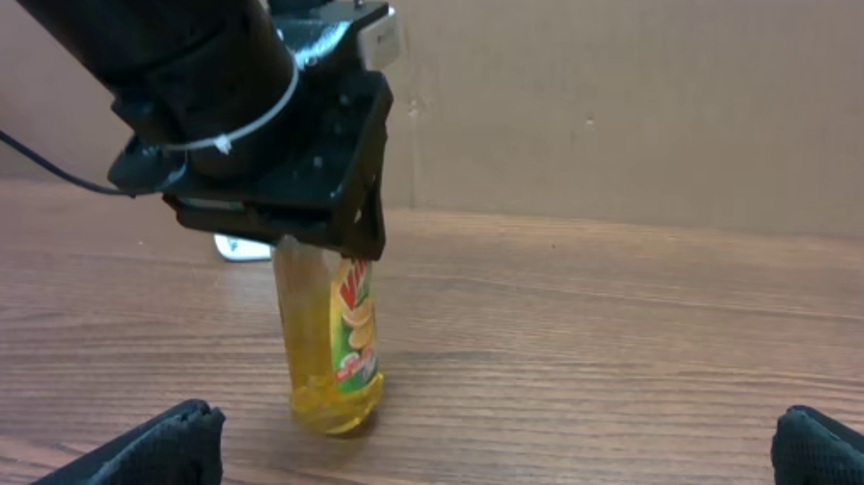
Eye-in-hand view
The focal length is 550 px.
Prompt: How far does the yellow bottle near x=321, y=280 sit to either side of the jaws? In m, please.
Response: left: 0.095 m

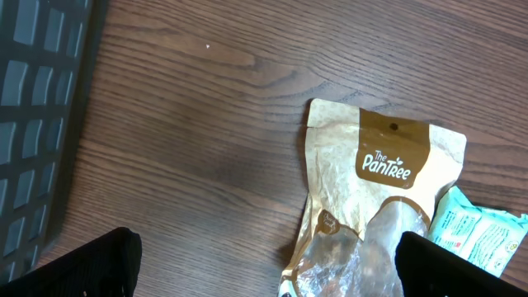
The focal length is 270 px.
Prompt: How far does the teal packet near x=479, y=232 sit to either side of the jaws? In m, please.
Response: right: 0.194 m

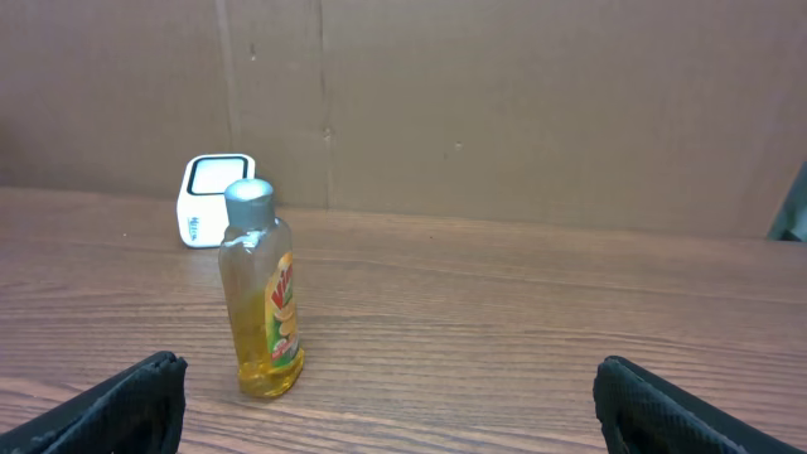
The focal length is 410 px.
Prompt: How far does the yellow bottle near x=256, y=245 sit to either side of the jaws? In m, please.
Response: left: 0.096 m

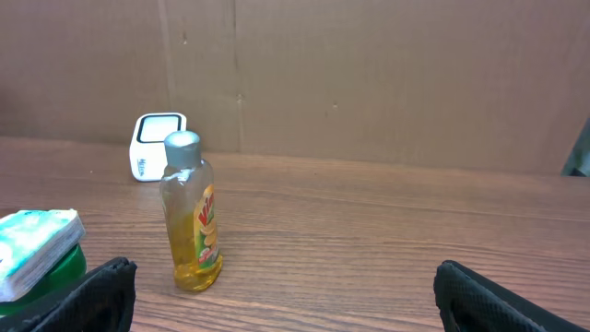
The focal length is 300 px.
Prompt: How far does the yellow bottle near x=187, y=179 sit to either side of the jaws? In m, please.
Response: left: 0.096 m

